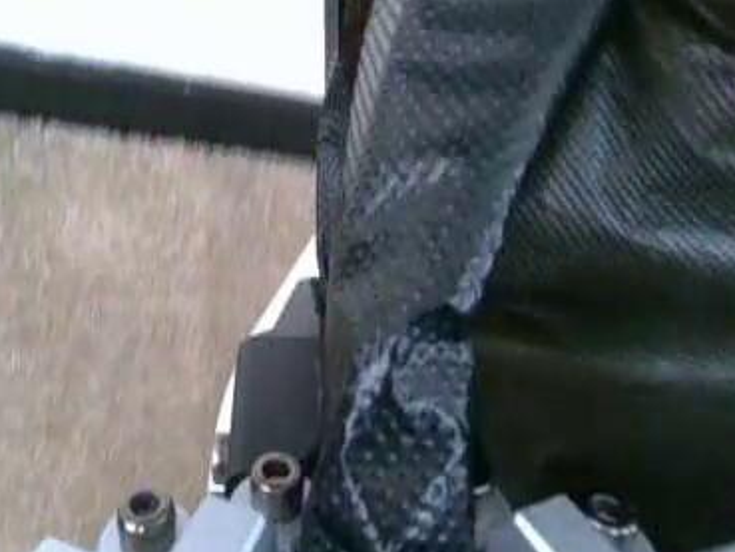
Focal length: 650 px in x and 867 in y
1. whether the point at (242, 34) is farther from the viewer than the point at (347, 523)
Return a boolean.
True
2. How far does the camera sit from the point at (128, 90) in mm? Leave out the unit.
470
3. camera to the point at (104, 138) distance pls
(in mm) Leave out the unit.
488
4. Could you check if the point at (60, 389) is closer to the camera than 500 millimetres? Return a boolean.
True
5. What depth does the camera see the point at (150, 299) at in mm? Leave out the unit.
454
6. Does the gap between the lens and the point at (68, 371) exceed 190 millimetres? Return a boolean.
True
